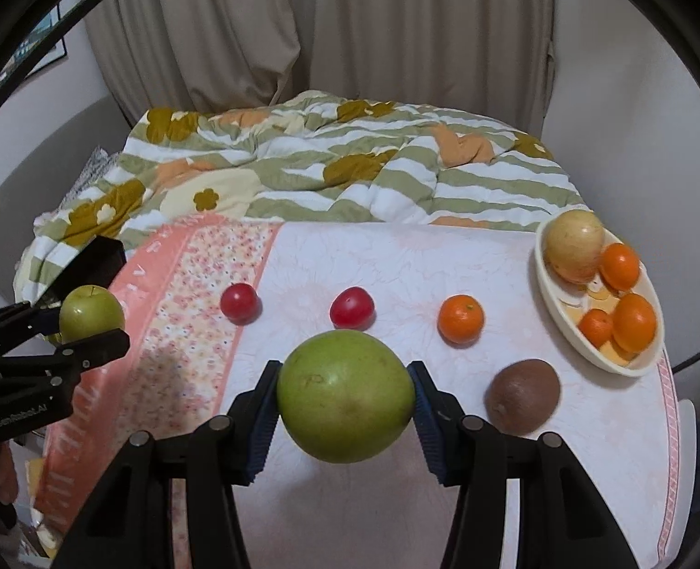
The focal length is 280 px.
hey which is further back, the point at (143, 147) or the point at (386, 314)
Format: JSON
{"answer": "point at (143, 147)"}

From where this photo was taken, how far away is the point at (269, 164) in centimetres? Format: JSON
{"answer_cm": 71.5}

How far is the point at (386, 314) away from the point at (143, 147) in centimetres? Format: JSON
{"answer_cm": 108.1}

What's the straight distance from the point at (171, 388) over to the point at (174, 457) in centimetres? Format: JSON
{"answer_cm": 17.3}

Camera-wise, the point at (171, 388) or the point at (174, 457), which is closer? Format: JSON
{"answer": "point at (174, 457)"}

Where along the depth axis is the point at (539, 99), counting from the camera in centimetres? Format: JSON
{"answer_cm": 84.0}

